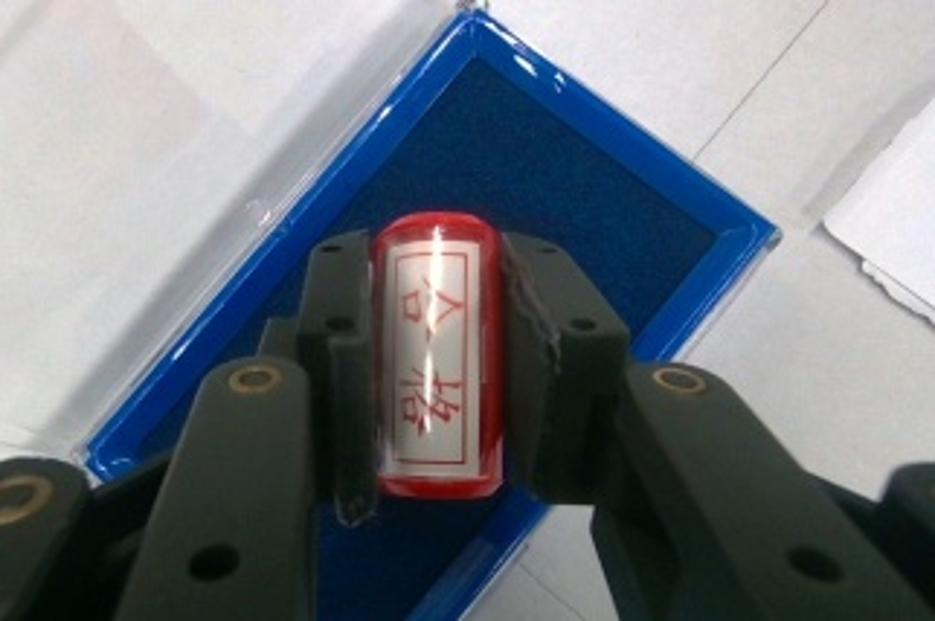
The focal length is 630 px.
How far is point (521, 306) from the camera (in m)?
0.10
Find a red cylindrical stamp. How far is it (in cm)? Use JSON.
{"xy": [437, 248], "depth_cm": 10.5}
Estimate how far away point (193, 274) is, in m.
0.15
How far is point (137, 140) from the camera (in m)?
0.16
